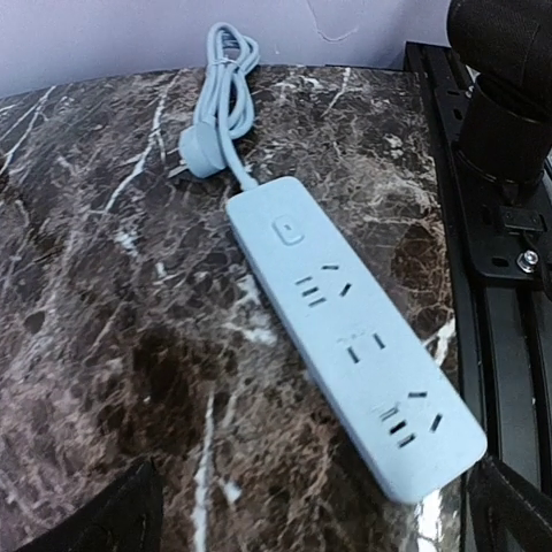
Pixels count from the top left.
jaw tips to the power strip seen at column 409, row 424 forward along the tool axis: 2 inches
lateral correction for the power strip seen at column 409, row 424: right
